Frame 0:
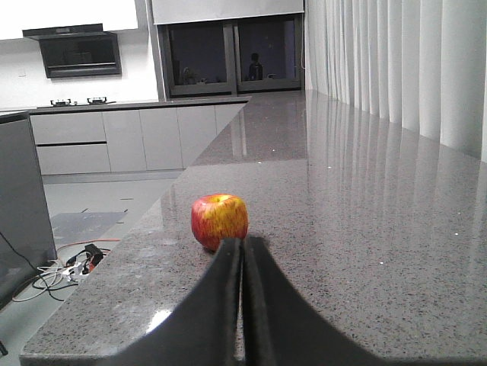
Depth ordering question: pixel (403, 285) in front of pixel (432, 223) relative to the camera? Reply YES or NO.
YES
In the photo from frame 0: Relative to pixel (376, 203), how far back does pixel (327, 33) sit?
214.9 centimetres
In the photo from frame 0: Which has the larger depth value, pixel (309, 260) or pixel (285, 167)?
pixel (285, 167)
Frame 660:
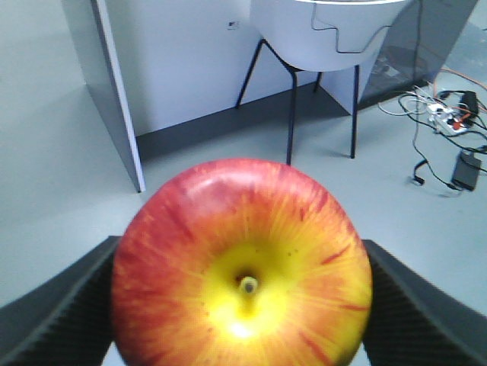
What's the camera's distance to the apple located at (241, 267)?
10.2 centimetres
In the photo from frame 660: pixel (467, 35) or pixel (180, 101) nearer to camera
pixel (180, 101)
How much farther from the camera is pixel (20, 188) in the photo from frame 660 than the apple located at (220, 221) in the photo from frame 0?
108.7 centimetres
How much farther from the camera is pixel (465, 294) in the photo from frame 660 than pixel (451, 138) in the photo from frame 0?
44.1 centimetres
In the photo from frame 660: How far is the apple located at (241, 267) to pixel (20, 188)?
168.4 centimetres
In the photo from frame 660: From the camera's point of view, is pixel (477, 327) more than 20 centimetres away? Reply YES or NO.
NO
